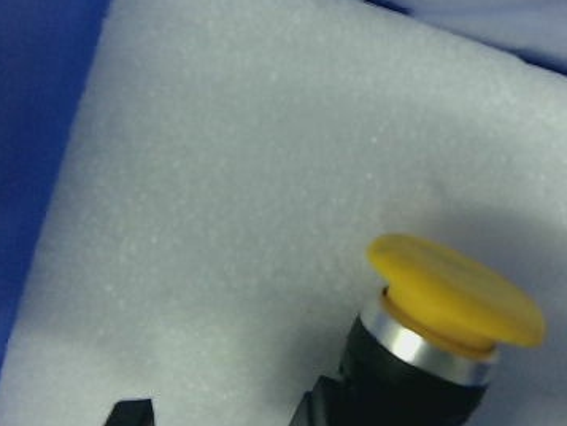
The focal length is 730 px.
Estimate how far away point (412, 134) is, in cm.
16.1
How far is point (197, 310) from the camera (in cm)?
16.5
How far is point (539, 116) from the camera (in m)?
0.16
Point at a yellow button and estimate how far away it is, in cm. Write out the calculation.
Position in the image: (448, 298)
Endpoints: (368, 258), (539, 344)
Size in the image = sqrt((539 - 368)^2 + (344 - 258)^2) = 191 px
Physical size ≈ 3.6 cm
Depth = focal length * physical size / size in the image = 730 * 3.6 / 191 = 13.8 cm
